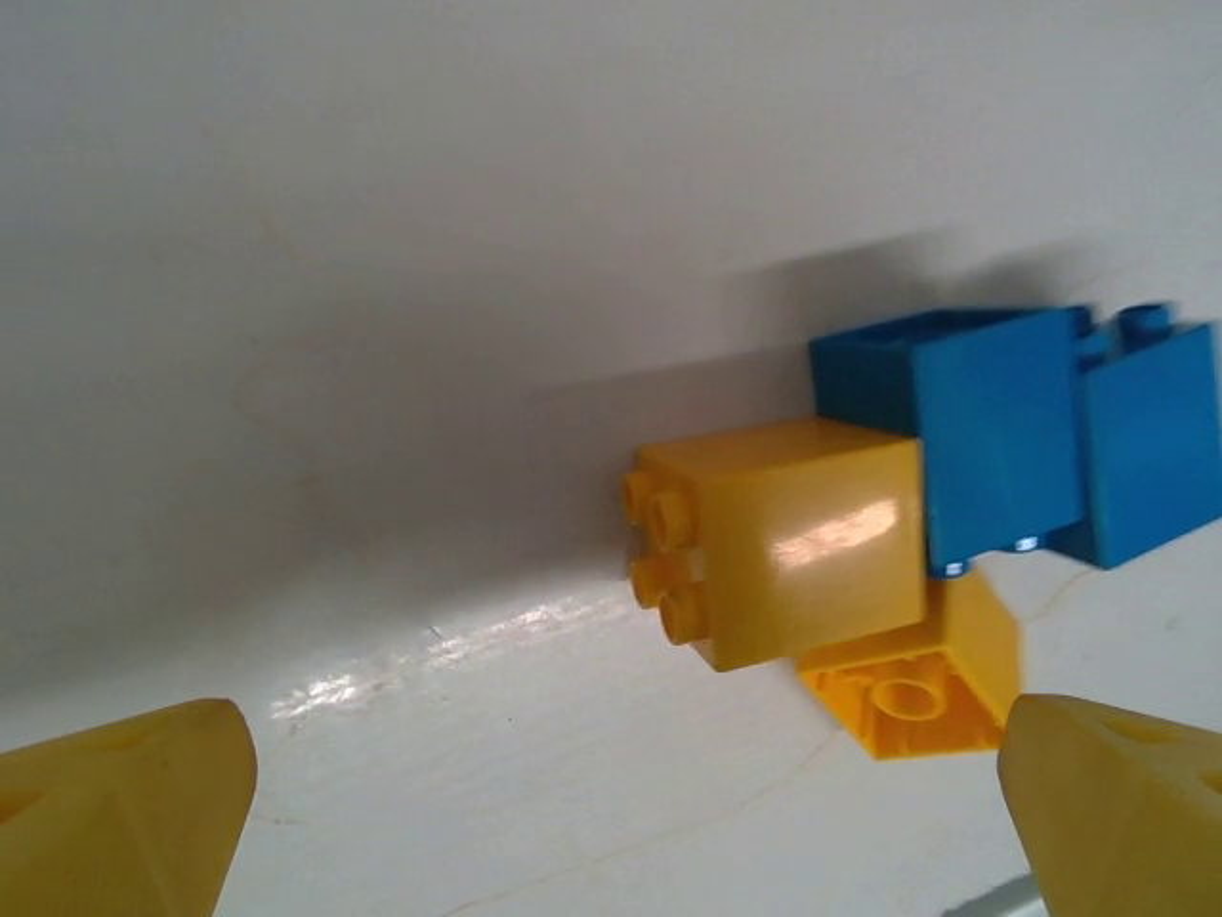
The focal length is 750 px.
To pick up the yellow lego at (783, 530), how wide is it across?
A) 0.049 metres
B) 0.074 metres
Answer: A)
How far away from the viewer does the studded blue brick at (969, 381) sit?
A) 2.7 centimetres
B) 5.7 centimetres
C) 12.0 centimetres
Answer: C)
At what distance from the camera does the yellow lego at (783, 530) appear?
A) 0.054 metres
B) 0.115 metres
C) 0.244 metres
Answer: B)
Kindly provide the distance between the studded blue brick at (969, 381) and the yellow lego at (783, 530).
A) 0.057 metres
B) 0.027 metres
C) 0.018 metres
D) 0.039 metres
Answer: D)
